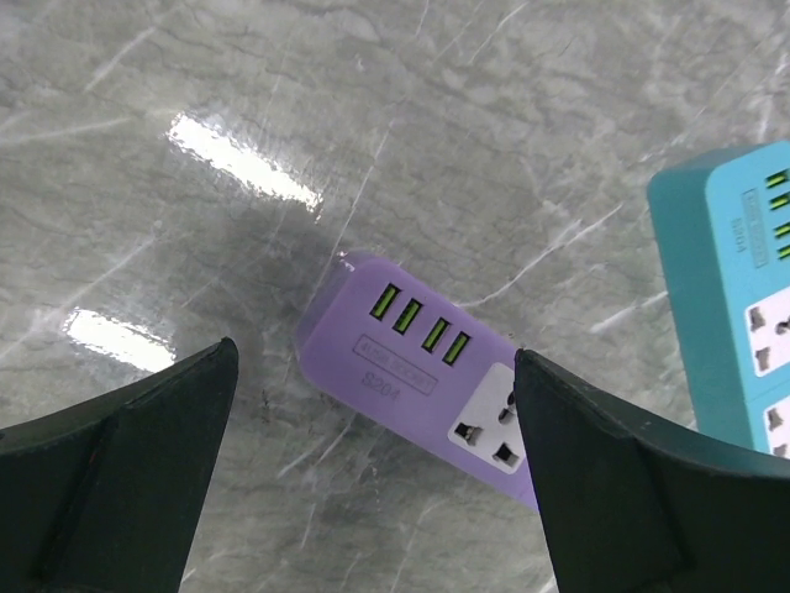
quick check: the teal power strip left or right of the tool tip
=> right
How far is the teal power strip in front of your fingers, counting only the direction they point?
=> That'd be 7.0 centimeters.
